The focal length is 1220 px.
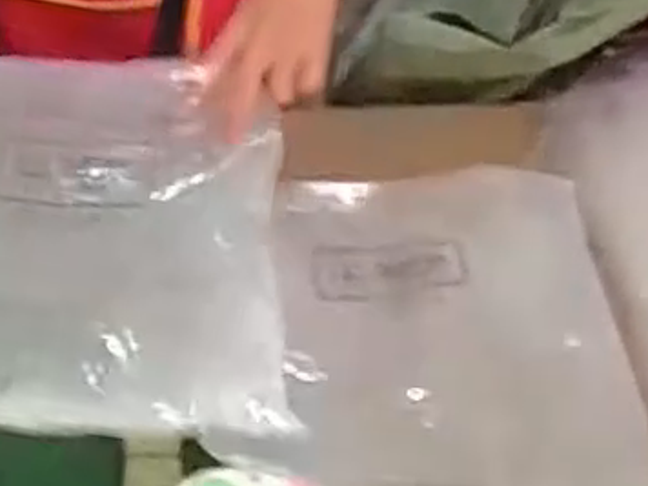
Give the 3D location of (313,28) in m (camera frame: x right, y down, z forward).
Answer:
(-0.009, -0.154, 0.887)

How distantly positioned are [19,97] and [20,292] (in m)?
0.156

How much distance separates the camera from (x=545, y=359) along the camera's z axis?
0.897 metres

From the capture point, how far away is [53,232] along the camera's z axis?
0.847m

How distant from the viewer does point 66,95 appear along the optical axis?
87.5 cm

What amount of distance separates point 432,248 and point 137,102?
262 mm

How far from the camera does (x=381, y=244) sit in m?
0.982

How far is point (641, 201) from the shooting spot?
1.048m

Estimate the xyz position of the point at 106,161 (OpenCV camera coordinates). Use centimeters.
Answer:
(-15.8, -6.0, 87.3)

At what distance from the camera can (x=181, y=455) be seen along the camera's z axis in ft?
2.681

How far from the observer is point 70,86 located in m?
0.875

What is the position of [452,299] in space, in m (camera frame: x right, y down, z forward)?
(0.094, 0.043, 0.946)

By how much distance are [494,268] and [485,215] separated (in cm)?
5.6

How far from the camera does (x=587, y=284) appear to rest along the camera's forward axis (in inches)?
36.81

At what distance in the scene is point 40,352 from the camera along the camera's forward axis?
75.8 centimetres
